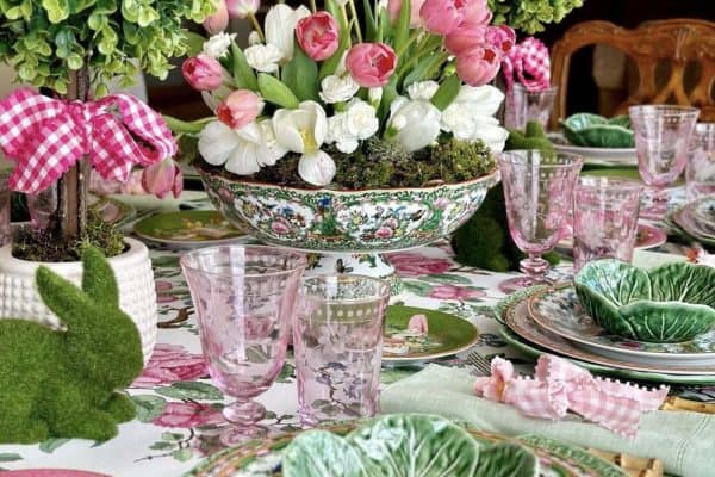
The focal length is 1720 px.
Camera-wise, the pink gingham bow @ column 570, row 395 or the floral painted bowl rim @ column 353, row 191, which is closer?
the pink gingham bow
how wide the pink etched goblet @ column 243, row 322 is in meters?
0.08 metres
What depth does the camera see the pink etched goblet @ column 243, row 322 at in meters?
1.51 metres
Give me the range from the camera to the green dinner plate @ column 187, row 229. Use meters.
2.24 metres
